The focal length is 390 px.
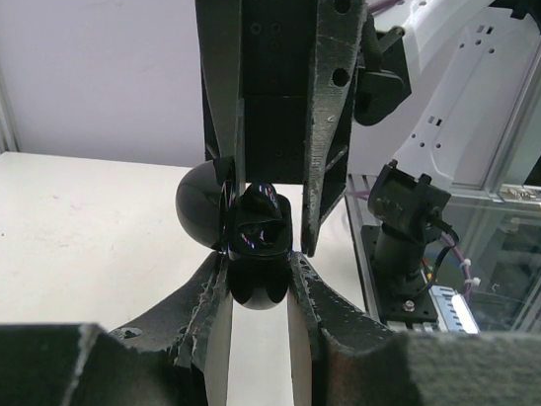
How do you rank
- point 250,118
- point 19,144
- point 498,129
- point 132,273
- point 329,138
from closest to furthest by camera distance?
point 329,138
point 250,118
point 132,273
point 498,129
point 19,144

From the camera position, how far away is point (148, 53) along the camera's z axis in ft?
2.395

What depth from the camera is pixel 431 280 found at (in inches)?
17.89

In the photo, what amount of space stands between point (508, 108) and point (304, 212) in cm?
74.5

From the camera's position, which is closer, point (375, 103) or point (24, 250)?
point (375, 103)

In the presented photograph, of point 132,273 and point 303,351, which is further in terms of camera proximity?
point 132,273

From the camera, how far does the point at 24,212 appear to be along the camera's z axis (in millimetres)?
601

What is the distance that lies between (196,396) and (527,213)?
2.739 ft

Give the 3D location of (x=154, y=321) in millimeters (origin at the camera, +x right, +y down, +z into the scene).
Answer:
(-24, 25, 79)

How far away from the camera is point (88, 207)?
627 mm

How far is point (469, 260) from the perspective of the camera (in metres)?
0.559

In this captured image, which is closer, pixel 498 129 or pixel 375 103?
pixel 375 103

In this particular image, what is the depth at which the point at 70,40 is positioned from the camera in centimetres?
72.7

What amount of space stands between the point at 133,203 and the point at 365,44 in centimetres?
47.6

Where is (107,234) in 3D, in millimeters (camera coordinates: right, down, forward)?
(-243, 47, 567)

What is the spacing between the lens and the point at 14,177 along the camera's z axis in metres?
0.700

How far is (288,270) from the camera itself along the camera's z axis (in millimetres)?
125

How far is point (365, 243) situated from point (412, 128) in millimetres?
310

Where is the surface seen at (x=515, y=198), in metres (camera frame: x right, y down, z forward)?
(0.486, -0.010, 0.773)

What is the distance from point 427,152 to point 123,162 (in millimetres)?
589

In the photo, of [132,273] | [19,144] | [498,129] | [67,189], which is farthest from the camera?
[19,144]

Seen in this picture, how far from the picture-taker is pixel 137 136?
2.658 ft

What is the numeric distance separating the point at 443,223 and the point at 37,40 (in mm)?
783
